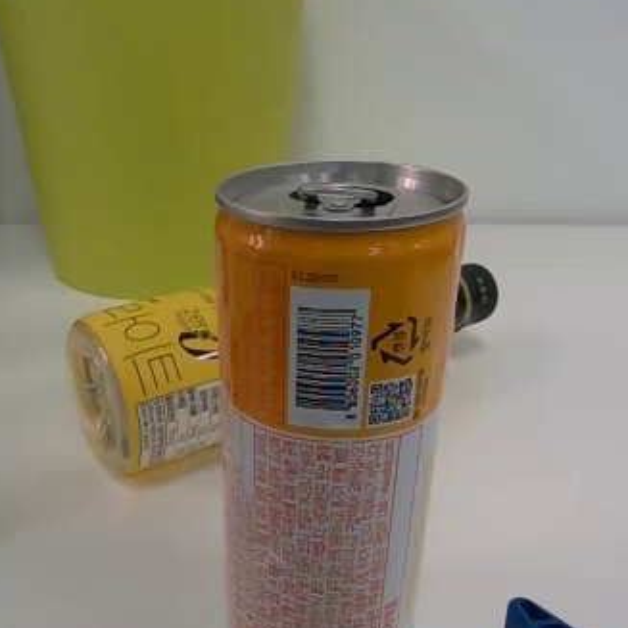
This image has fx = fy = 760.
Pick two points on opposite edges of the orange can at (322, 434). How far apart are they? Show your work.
True size ≈ 4.8 cm
Edges: (223, 434), (434, 434)
Size in pixels = 434 − 223 = 211 px
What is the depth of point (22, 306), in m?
0.467
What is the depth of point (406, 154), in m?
0.579
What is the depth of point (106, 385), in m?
0.274
